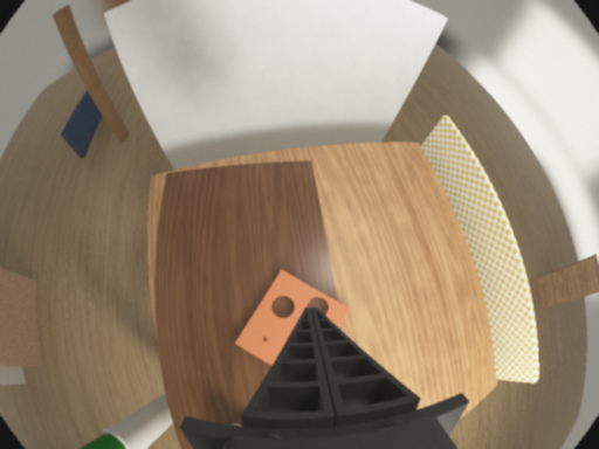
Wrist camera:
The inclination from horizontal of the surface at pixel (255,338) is 0°.
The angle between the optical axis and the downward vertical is 23°.
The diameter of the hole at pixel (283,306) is 4cm.
